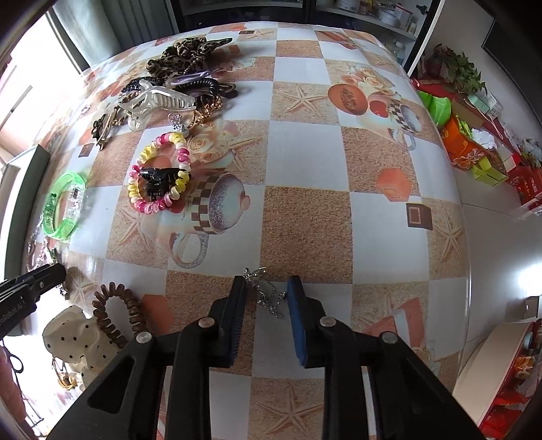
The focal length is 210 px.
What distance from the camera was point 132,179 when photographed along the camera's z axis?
0.146 meters

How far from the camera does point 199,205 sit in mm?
145

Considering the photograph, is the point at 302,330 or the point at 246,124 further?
the point at 246,124

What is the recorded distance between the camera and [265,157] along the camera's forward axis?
0.154 m

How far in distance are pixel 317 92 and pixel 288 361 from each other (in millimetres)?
235

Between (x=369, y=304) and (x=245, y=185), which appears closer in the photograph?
(x=369, y=304)

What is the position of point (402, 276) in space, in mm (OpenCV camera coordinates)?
(97, 32, 122)

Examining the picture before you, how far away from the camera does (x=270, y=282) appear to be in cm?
13.0

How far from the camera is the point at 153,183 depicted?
0.135 meters

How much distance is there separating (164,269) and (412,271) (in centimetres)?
17.8

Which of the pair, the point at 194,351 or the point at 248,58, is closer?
the point at 194,351

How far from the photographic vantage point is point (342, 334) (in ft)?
0.230

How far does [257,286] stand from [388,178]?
130 mm

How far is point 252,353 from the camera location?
0.387 feet

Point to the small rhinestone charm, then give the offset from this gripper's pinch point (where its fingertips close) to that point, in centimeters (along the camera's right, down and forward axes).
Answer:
(266,293), offset (-0.1, 0.3, -0.1)

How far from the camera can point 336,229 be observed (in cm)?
13.7

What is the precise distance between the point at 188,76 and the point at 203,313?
25.1 centimetres

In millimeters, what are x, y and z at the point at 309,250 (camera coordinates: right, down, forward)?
(29, 13, 134)
